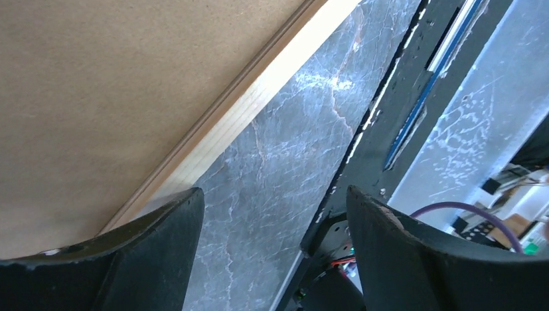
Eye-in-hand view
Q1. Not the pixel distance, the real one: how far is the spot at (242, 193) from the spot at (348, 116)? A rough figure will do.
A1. 10 cm

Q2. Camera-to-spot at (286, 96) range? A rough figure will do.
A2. 17 cm

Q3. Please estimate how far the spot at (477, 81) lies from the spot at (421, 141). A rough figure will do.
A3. 9 cm

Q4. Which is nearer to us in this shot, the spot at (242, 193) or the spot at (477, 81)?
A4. the spot at (242, 193)

